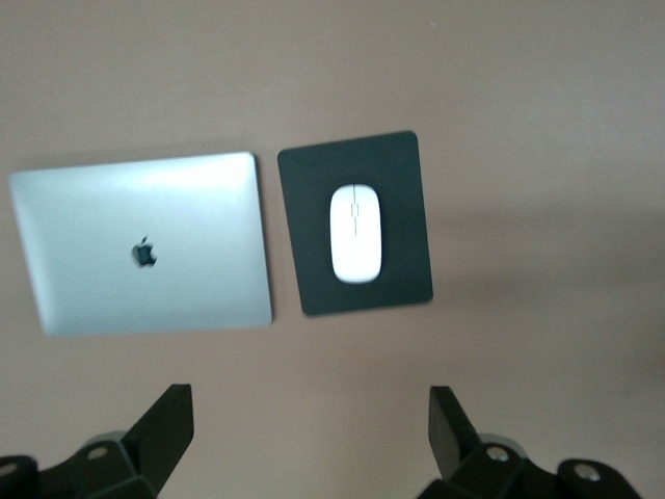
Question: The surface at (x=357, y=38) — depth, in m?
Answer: Its depth is about 0.443 m.

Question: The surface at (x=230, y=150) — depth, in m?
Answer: Its depth is about 0.474 m.

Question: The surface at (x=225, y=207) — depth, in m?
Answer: Its depth is about 0.479 m.

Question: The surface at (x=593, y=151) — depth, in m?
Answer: Its depth is about 0.456 m.

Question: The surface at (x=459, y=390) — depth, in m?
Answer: Its depth is about 0.522 m.

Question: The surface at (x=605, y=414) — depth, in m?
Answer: Its depth is about 0.519 m.

